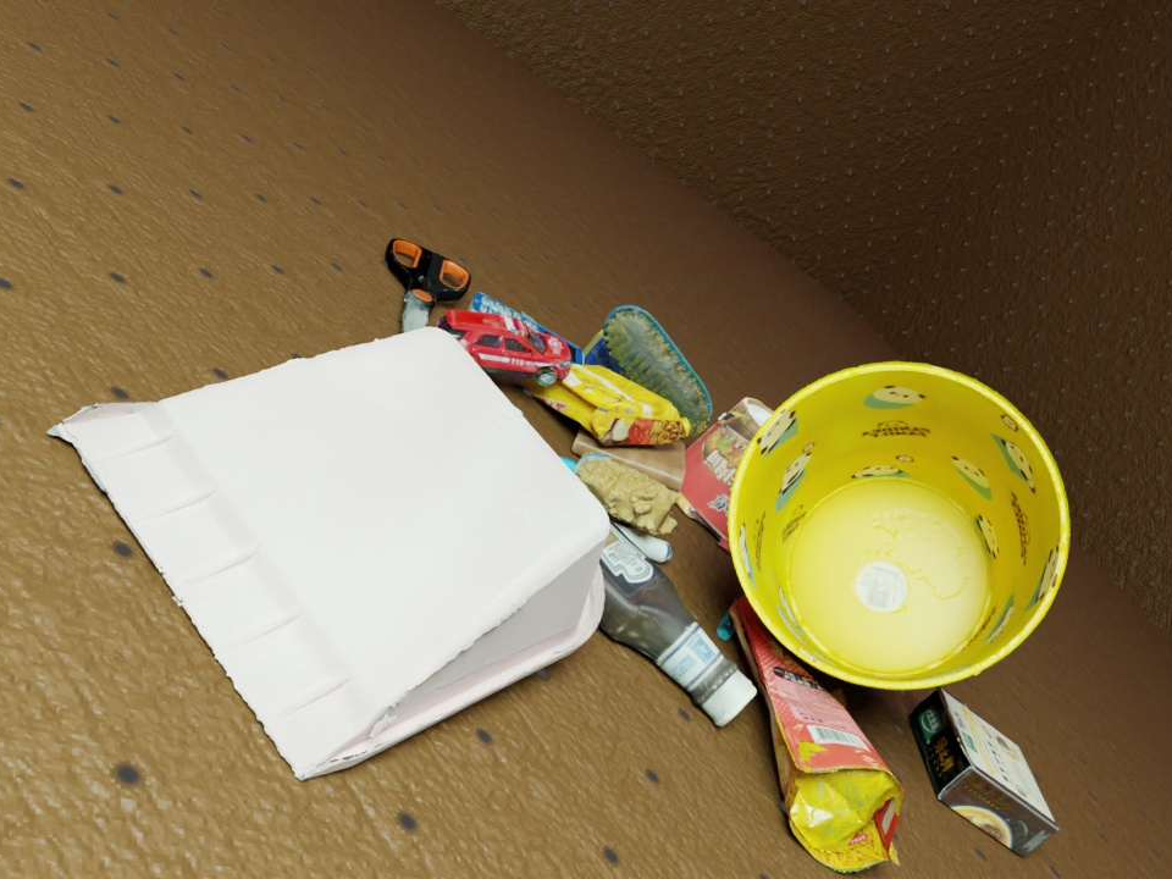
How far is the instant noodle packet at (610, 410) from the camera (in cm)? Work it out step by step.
Edge pixels: (528, 386), (691, 431)
Actual span ≈ 15.0 cm
Apparent span = sqrt((691 - 528)^2 + (431 - 386)^2) = 169 px
Focal length ≈ 1120 px
Distance from the camera = focal length * actual span / apparent span = 1120 * 15.0 / 169 = 99.4 cm
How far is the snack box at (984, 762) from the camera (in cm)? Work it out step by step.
Edge pixels: (910, 719), (1058, 829)
Actual span ≈ 15.9 cm
Apparent span = sqrt((1058 - 910)^2 + (829 - 719)^2) = 184 px
Distance from the camera = focal length * actual span / apparent span = 1120 * 15.9 / 184 = 96.8 cm
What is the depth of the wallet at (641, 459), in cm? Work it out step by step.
Edge pixels: (576, 434), (684, 472)
Actual span ≈ 10.3 cm
Apparent span = sqrt((684 - 576)^2 + (472 - 434)^2) = 114 px
Distance from the camera = focal length * actual span / apparent span = 1120 * 10.3 / 114 = 101.2 cm
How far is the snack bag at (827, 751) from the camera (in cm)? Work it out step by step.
Edge pixels: (748, 601), (823, 865)
Actual span ≈ 19.3 cm
Apparent span = sqrt((823 - 748)^2 + (865 - 601)^2) = 274 px
Distance from the camera = focal length * actual span / apparent span = 1120 * 19.3 / 274 = 78.9 cm
